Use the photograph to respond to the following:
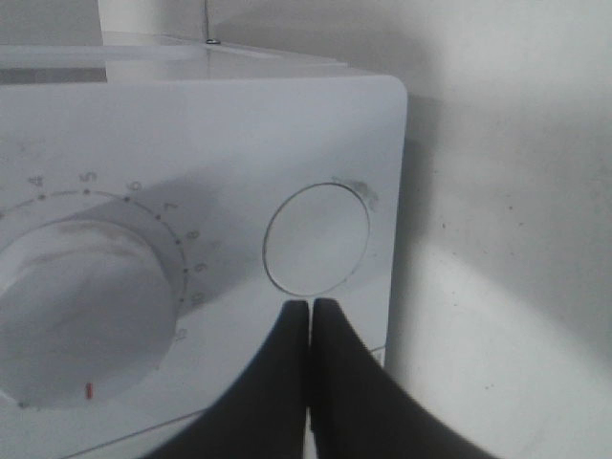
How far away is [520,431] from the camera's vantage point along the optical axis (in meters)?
0.142

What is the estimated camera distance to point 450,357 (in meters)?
0.163

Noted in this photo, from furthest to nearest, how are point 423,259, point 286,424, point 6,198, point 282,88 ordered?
point 423,259
point 282,88
point 6,198
point 286,424

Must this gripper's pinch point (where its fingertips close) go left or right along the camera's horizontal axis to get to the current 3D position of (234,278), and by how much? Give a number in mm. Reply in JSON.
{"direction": "left", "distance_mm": 19}

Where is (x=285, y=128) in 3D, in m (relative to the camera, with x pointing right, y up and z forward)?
(-0.005, 0.021, 0.123)

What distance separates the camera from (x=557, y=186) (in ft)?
0.394

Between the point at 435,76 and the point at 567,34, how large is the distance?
4.4 centimetres

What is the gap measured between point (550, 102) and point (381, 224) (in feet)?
0.185

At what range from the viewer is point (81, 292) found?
0.309ft

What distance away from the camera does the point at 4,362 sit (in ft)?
0.301

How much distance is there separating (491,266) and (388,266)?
0.031m

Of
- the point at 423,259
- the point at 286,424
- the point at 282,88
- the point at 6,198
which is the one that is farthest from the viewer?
the point at 423,259

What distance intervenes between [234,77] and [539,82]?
0.076 meters

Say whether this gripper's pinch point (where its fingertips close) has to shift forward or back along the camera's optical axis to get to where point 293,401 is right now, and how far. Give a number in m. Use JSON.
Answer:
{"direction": "back", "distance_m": 0.045}

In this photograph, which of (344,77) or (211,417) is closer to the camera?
(211,417)

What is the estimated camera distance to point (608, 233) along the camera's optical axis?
111 millimetres

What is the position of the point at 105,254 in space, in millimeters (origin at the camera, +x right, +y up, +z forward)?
(-39, -8, 94)

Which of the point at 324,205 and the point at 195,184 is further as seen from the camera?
the point at 324,205

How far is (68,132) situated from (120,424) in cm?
7.7

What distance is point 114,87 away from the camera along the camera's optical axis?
3.99 inches

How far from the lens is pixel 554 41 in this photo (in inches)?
4.57

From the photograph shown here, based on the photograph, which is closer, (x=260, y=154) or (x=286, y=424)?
(x=286, y=424)

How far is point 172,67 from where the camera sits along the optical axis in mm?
134

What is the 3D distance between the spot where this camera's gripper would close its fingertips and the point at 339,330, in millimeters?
22

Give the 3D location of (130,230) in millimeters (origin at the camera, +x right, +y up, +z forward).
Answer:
(-40, -4, 110)

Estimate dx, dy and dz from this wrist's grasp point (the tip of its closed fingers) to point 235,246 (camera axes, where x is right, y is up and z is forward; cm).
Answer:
(-1.9, 2.2, 0.5)
